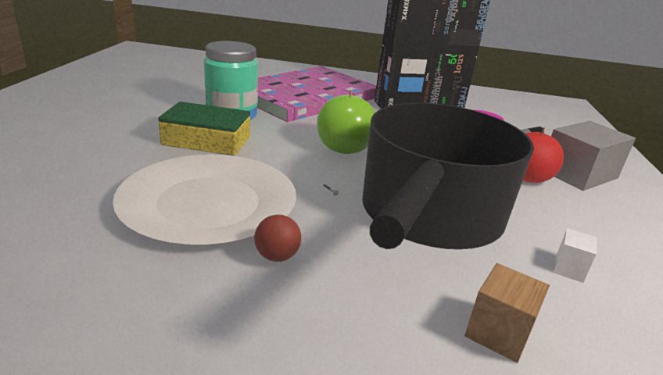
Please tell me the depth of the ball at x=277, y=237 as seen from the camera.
413mm
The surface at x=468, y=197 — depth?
449mm
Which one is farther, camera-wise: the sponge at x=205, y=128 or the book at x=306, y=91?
the book
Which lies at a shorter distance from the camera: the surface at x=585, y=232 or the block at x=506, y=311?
the block at x=506, y=311
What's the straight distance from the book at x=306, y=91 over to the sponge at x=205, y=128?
251mm
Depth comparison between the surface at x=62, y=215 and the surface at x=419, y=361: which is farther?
the surface at x=62, y=215
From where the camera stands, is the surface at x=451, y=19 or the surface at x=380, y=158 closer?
the surface at x=380, y=158
